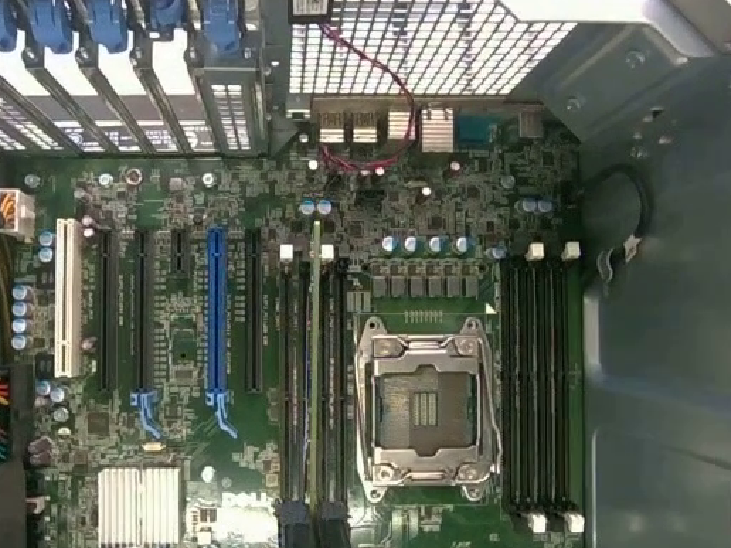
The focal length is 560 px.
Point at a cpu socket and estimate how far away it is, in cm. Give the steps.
Pixel: (428, 432)
Edge pixels: (427, 336), (427, 484)
Apparent size = 484 - 336 = 148 px
Actual size ~ 8.2 cm
Depth = focal length * actual size / apparent size = 560 * 8.2 / 148 = 31.0 cm
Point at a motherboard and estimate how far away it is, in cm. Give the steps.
Pixel: (186, 288)
Edge pixels: (38, 378), (581, 363)
Apparent size = sqrt((581 - 38)**2 + (378 - 363)**2) = 543 px
Actual size ~ 30.6 cm
Depth = focal length * actual size / apparent size = 560 * 30.6 / 543 = 31.6 cm
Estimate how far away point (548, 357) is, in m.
0.313
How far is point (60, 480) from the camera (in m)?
0.311
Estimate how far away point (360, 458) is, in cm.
31.2
